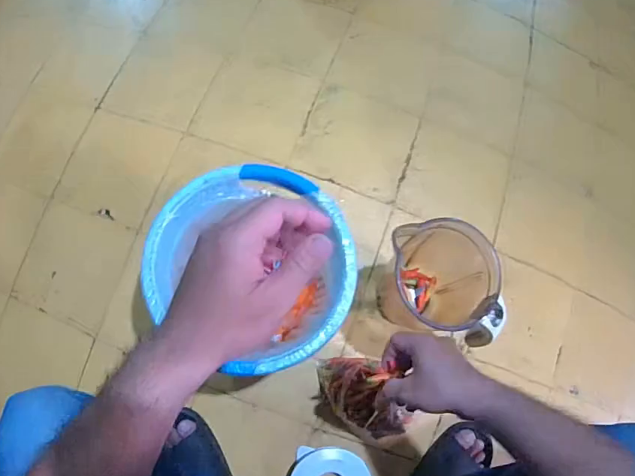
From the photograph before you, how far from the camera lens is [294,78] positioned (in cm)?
85.4

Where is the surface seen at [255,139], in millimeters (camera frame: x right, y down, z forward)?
(-108, -179, 817)

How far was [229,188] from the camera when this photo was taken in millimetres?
534

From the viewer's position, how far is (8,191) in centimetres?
75.3

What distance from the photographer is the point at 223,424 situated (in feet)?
2.26

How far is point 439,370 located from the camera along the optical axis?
16.86 inches

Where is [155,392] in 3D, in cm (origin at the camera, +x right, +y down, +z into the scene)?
(-10.2, 9.6, 26.9)

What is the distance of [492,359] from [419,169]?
362 mm

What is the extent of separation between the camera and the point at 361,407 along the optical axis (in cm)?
65.5

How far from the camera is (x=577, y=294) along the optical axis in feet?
2.57

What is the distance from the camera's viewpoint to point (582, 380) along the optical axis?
75.1cm

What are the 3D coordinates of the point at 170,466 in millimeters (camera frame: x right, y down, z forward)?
(-132, 205, 367)

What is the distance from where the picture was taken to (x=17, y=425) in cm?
29.8
